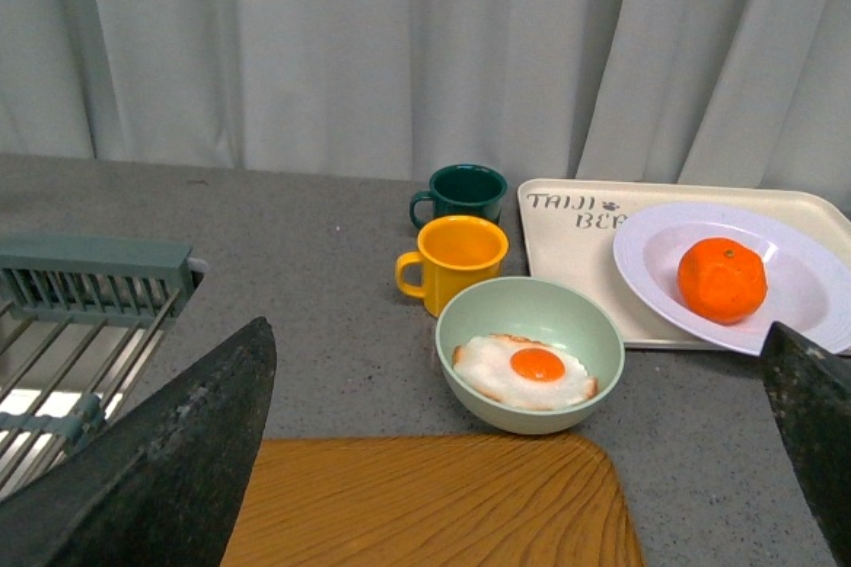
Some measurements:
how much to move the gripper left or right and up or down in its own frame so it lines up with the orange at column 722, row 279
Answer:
Right by 21.3 centimetres, down by 21.3 centimetres
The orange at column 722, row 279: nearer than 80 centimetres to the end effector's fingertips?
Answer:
Yes
